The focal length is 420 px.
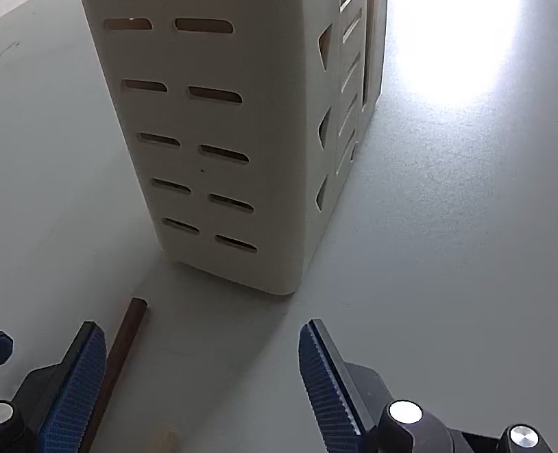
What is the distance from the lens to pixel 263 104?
0.390 ft

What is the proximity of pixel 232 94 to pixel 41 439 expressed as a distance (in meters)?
0.10

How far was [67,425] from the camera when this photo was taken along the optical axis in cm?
7.7

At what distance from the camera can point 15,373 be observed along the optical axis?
162mm

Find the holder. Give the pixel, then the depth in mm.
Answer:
(210,111), 127 mm

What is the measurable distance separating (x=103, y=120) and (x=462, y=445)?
1.032 ft

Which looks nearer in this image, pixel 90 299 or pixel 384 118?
pixel 90 299

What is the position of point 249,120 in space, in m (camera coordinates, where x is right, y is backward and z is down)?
(-0.008, -0.124, -0.032)

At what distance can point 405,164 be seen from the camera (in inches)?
10.09

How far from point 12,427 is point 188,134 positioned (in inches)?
4.14

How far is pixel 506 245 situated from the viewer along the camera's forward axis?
0.21 metres

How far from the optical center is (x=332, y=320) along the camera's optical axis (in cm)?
18.5

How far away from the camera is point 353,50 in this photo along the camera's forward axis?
17.2 cm

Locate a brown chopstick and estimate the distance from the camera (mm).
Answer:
(125,343), 173 mm

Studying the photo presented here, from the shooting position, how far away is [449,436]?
0.07 m

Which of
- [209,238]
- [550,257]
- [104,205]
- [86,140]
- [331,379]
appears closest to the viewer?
[331,379]

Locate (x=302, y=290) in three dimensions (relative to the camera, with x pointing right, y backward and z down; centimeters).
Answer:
(1.1, -19.6, 3.0)

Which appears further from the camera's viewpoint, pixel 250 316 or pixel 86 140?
pixel 86 140

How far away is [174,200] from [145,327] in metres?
0.06
